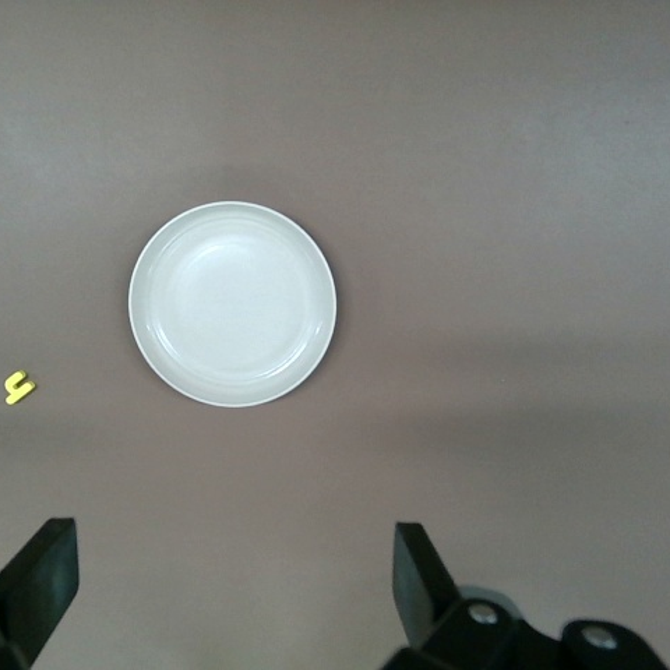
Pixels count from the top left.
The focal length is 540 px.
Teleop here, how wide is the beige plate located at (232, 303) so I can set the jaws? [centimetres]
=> 20.0
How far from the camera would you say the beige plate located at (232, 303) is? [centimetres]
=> 53.6
